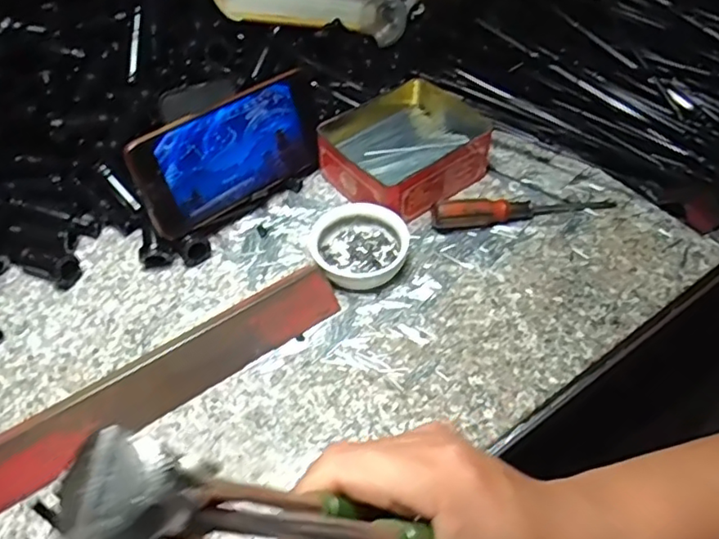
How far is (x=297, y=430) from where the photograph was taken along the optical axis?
0.378m

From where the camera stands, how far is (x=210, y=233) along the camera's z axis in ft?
1.605

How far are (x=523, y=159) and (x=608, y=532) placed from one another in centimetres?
37.6

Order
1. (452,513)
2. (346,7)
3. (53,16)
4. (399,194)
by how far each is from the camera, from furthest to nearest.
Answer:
(346,7) → (53,16) → (399,194) → (452,513)

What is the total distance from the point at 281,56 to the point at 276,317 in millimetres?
265

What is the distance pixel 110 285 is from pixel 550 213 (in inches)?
13.99

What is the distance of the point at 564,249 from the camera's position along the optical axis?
1.550 feet

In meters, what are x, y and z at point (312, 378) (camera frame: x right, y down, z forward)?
(-0.031, 0.073, 0.402)

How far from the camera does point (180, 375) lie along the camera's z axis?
0.392 meters

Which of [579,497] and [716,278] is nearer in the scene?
[579,497]

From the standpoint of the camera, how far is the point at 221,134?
1.514 ft

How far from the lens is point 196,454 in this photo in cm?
36.9

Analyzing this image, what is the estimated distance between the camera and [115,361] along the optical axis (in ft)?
1.362

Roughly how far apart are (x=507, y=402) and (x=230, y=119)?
29.1 centimetres

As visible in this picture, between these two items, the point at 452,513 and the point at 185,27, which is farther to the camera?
the point at 185,27

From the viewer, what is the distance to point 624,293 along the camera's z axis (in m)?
0.445

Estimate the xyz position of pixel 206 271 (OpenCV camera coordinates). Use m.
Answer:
(-0.119, 0.001, 0.466)

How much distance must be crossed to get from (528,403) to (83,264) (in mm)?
349

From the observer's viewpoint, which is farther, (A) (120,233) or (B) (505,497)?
(A) (120,233)

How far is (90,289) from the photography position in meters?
0.456

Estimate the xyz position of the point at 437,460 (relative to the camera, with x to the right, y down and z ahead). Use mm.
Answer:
(27, 66, 206)

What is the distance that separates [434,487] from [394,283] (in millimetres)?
256

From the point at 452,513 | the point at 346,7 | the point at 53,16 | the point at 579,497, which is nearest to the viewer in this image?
the point at 452,513
